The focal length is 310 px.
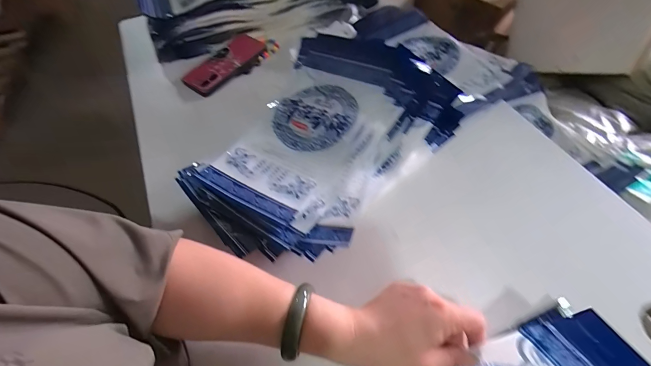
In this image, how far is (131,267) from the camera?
0.25 metres

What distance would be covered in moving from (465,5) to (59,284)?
1642mm

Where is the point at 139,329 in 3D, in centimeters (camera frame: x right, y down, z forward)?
(-14.9, 11.8, 25.1)

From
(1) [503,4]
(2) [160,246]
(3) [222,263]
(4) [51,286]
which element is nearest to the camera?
(4) [51,286]

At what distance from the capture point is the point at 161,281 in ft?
0.85

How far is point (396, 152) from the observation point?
44.3 cm

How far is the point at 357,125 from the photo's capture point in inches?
16.84

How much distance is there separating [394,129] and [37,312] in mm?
404

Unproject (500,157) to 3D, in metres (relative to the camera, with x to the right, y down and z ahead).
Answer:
(0.291, -0.042, 0.517)

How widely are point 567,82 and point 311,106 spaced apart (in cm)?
94.7

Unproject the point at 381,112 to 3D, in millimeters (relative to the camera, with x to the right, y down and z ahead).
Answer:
(77, -97, 430)

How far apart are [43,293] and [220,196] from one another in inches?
7.86

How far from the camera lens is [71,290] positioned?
0.21 m

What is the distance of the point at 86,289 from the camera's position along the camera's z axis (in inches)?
8.69

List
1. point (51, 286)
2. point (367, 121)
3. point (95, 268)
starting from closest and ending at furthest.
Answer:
point (51, 286)
point (95, 268)
point (367, 121)

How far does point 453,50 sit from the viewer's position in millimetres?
619

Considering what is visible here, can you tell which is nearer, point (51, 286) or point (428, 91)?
point (51, 286)

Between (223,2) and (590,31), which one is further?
(590,31)

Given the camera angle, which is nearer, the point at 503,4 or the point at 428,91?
the point at 428,91

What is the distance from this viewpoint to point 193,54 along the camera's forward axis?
0.60 meters

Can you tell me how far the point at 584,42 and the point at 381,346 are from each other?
104.5 centimetres

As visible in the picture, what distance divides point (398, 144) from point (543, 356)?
28.3cm

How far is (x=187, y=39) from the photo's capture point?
57.8cm
